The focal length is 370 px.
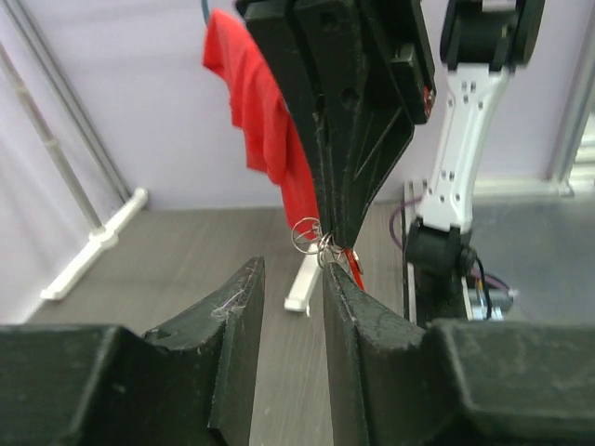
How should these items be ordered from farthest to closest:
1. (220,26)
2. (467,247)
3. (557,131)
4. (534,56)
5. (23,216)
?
(23,216)
(557,131)
(534,56)
(220,26)
(467,247)

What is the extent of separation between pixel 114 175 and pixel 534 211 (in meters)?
0.95

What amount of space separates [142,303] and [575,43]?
864 mm

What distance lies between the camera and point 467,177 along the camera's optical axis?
44.4 cm

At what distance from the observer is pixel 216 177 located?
0.90m

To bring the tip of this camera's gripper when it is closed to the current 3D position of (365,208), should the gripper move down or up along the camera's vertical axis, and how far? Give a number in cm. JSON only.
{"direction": "up", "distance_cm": 2.6}

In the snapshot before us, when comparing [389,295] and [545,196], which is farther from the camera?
[545,196]

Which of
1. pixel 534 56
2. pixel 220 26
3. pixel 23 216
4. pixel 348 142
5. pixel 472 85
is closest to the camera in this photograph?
pixel 348 142

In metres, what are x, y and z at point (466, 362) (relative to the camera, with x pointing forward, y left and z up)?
(0.033, -0.015, -0.013)

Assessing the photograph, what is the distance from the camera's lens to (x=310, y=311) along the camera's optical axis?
591mm

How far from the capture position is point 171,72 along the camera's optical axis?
0.74m

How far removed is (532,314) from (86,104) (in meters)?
0.97

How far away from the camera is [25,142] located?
2.386ft

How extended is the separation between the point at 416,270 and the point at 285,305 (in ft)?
0.69

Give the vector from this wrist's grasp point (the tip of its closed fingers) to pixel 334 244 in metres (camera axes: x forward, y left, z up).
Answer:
(0.047, -0.022, 0.006)

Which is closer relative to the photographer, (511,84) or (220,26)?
(220,26)

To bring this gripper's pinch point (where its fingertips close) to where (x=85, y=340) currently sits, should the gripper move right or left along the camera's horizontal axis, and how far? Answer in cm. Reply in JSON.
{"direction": "left", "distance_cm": 1.8}

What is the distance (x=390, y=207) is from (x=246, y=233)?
30.8 cm

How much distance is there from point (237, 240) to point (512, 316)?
512mm

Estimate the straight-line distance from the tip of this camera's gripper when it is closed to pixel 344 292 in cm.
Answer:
4.8

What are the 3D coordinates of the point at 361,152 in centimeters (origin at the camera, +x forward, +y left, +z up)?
(18.9, -3.3, 3.7)

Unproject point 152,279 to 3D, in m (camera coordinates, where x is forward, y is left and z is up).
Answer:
(0.725, 0.291, -0.109)

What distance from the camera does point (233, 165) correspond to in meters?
0.87

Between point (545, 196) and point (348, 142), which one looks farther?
point (545, 196)

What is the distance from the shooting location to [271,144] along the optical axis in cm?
44.5

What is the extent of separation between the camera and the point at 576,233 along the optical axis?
608 mm

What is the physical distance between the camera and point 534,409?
31mm
